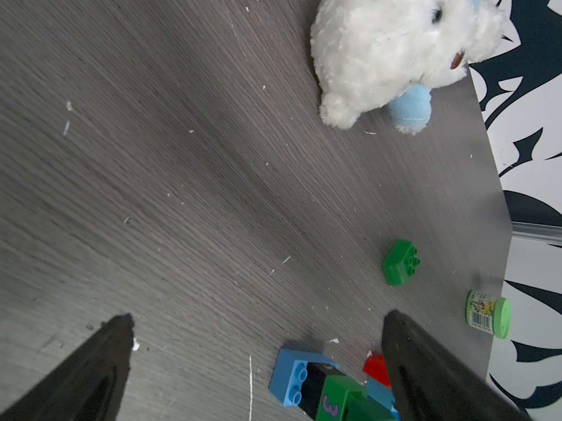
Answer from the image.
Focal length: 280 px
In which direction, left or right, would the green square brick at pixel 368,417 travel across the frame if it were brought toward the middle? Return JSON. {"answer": "left"}
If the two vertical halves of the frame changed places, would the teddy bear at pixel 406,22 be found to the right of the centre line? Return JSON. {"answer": "no"}
